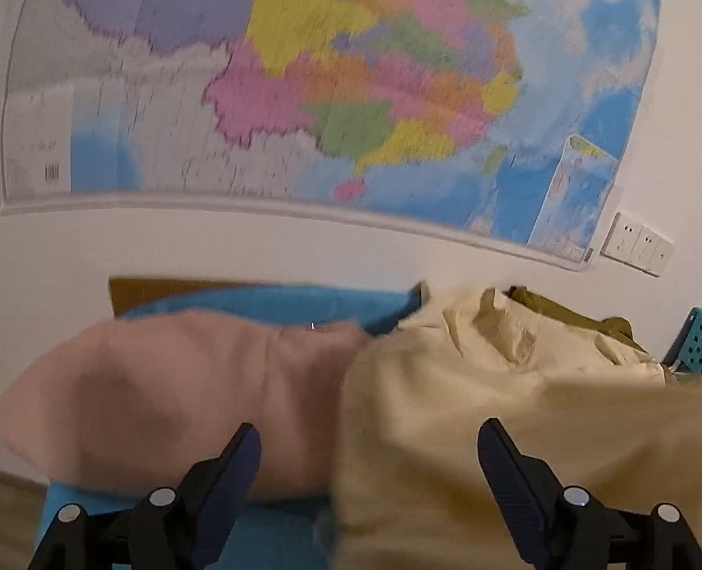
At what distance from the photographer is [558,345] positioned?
1.338 feet

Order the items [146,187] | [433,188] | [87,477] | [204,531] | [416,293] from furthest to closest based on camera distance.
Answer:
[416,293], [433,188], [146,187], [87,477], [204,531]

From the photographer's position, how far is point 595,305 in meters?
0.56

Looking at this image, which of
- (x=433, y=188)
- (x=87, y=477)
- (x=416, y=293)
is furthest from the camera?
(x=416, y=293)

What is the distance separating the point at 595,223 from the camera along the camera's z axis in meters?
0.46

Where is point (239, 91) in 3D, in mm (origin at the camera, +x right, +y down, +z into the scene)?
(-113, -200, 309)

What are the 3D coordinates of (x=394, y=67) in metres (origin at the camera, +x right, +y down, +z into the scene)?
(0.042, -0.229, 0.317)

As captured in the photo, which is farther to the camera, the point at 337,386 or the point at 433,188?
the point at 433,188

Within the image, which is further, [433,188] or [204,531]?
[433,188]

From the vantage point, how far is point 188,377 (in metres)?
0.27

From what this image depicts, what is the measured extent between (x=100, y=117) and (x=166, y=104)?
0.270 ft

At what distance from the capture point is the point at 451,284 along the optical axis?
18.73 inches

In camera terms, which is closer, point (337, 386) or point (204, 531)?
point (204, 531)

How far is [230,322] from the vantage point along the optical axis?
1.199 ft

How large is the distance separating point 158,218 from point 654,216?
2.552ft

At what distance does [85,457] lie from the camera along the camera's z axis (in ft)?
0.64

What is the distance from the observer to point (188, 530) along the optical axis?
0.190ft

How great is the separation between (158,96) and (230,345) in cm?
27.4

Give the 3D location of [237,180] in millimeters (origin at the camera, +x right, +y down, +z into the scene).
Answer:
(-121, -115, 357)

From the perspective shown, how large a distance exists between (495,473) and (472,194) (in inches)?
14.93

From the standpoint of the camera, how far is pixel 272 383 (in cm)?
29.3

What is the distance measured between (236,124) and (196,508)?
352 millimetres
